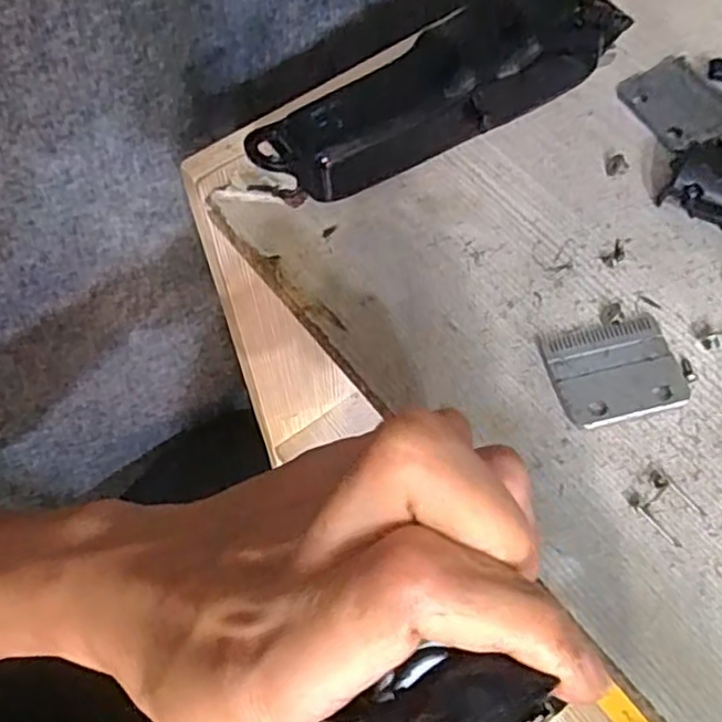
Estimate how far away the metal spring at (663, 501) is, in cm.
24.4
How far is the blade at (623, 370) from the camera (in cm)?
26.6
